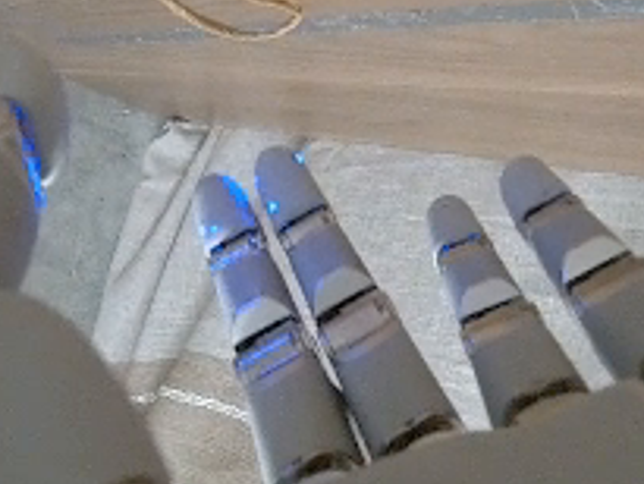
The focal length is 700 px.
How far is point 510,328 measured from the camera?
0.396 feet

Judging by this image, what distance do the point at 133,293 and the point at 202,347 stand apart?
8.73 inches

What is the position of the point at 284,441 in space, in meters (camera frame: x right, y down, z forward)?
(-0.006, 0.028, 0.105)

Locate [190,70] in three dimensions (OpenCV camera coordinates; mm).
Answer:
(-133, -160, 720)

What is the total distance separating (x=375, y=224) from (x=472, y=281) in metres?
0.62

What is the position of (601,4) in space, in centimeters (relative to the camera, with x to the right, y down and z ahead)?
(12.6, -9.8, 31.4)

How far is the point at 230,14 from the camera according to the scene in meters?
0.50

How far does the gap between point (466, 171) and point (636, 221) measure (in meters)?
0.17

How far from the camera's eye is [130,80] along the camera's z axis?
2.889 feet

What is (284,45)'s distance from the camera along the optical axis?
528 millimetres

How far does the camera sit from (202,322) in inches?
36.70

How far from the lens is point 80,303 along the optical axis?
3.605 feet

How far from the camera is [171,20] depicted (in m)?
0.56

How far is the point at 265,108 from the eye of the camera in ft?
2.51

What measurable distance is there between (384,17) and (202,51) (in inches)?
10.42

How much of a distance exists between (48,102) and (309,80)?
507 mm

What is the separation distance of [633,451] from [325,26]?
16.50 inches

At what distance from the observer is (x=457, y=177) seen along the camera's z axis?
2.239 feet
